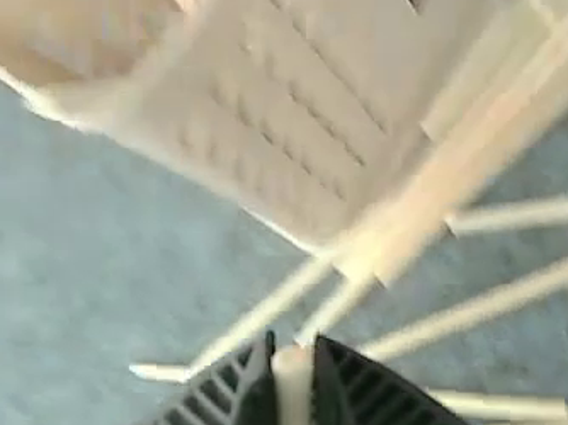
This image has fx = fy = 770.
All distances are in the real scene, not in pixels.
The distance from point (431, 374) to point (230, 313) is 3.8 in.
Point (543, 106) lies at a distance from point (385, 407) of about 8.8 in.
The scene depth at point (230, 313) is 13.7 in.
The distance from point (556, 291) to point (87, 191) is 9.4 in.
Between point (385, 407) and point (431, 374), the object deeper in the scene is point (431, 374).
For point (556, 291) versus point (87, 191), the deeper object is point (87, 191).
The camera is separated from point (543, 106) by 11.8 in.
